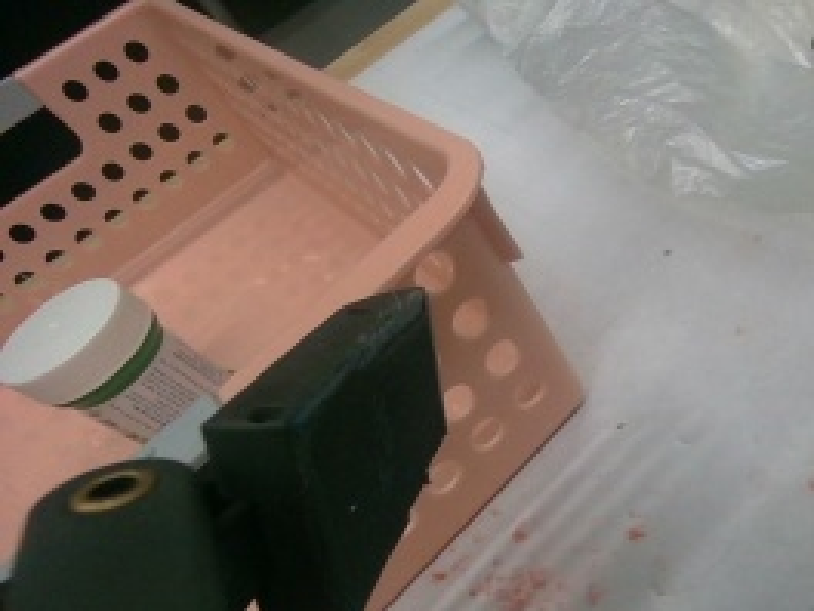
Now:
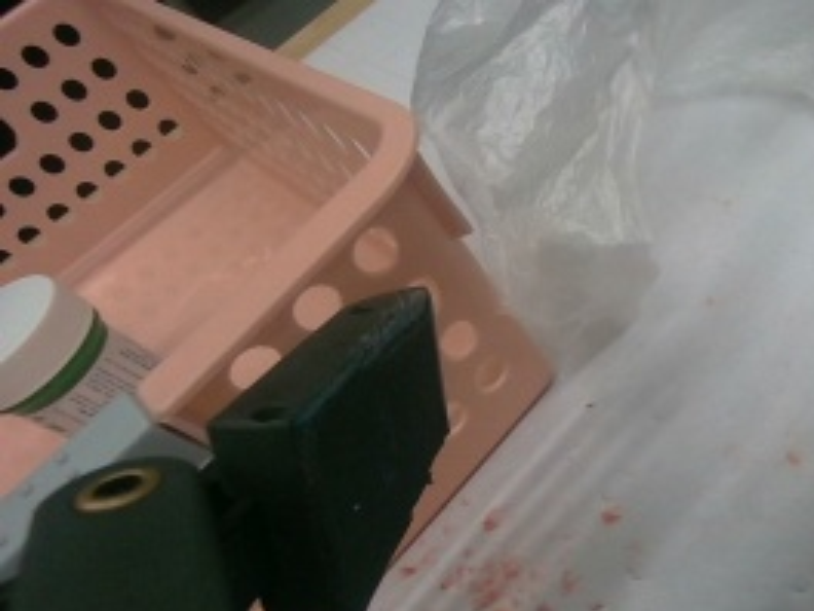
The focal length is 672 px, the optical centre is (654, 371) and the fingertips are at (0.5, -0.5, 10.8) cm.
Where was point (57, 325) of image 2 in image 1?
[121, 324]
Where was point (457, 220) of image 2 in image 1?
[510, 247]
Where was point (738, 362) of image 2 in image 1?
[764, 391]
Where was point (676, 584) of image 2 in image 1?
[699, 601]
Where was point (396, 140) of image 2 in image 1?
[461, 173]
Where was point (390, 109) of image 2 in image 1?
[454, 143]
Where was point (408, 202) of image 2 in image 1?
[468, 230]
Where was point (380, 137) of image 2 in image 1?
[446, 169]
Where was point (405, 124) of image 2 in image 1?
[470, 159]
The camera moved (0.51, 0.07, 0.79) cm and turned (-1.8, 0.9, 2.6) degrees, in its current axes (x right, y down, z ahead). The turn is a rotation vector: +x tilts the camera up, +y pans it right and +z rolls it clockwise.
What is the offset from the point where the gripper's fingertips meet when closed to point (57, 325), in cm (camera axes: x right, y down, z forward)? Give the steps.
Match in image 1: (121, 324)
Lens distortion: small
Without the rotation = (121, 324) rotated by (1.8, -0.9, -2.6) degrees = (100, 327)
Disparity in x = 100 - 57 = 43 px
Pixels from centre = 100 - 654 = -554 px
Depth = (focal length * move right - pixels from centre * move ahead) / disparity = (672 * 0.51 - (-554) * 0.79) / 43 = (342.72 - (-437.66)) / 43 = 780.38 / 43 = 18.1 cm
Right of the camera: about -16.3 cm
Down from the camera: about -1.3 cm
From the fingertips = (right, down, depth) - fingertips = (-16.3, -1.3, 18.1) - (0.5, -0.5, 10.8) = (-16.8, -0.8, 7.3) cm
Would closing now pinch that exact spot? no
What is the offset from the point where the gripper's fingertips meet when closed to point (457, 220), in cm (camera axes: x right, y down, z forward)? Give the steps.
Match in image 1: (510, 247)
Lens distortion: small
Without the rotation = (510, 247) rotated by (1.8, -0.9, -2.6) degrees = (492, 232)
Disparity in x = 492 - 457 = 35 px
Pixels from centre = 492 - 654 = -162 px
Depth = (focal length * move right - pixels from centre * move ahead) / disparity = (672 * 0.51 - (-162) * 0.79) / 35 = (342.72 - (-127.98)) / 35 = 470.7 / 35 = 13.4 cm
Right of the camera = (x - centre x) * depth / focal length = (457 - 654) * 13.4 / 672 = -3.9 cm
Down from the camera = (y - centre y) * depth / focal length = (220 - 371) * 13.4 / 672 = -3.0 cm
From the fingertips = (right, down, depth) - fingertips = (-3.9, -3.0, 13.4) - (0.5, -0.5, 10.8) = (-4.4, -2.5, 2.6) cm
Would closing now pinch that exact spot? no
